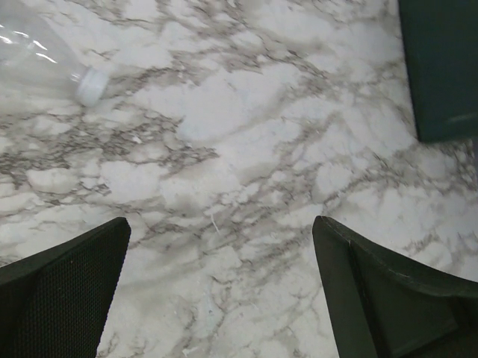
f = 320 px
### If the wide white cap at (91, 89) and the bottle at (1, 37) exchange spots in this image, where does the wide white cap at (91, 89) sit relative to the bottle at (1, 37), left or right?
Left

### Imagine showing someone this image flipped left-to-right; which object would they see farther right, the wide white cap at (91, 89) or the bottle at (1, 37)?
The bottle

